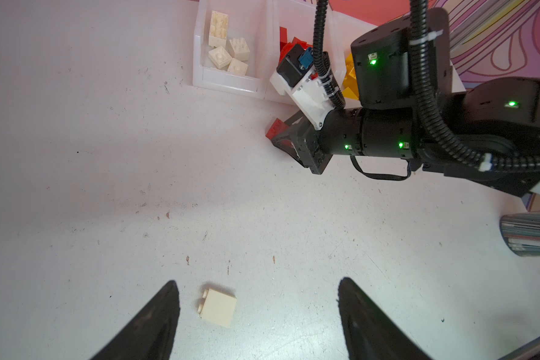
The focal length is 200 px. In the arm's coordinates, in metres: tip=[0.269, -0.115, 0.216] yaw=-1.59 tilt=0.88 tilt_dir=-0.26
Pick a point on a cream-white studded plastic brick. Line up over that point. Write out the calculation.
Cream-white studded plastic brick: pixel (219, 18)
Spot straight below the gripper: (214, 273)
Gap right in the image ~ -0.024 m (measured parallel to the ground, though from here the point appears right of the landing spot)
Gap up in the image ~ 0.418 m
Image right, in the arm's axes = (cos(yaw), sin(yaw)) = (cos(-1.59), sin(-1.59)) = (-0.019, -1.000)
Image up, in the arm's axes = (-sin(yaw), cos(yaw)) = (1.000, -0.019)
Move = gap right * image right + gap up * image up = -0.024 * (-0.019, -1.000) + 0.418 * (1.000, -0.019) = (0.418, 0.016) m
New position = tip + move = (0.269, -0.115) + (0.418, 0.016) = (0.687, -0.099) m
Distance to move = sqrt(0.418**2 + 0.016**2) = 0.418 m
Lined up before the move (within 0.02 m)? 0.418 >= 0.02, so no
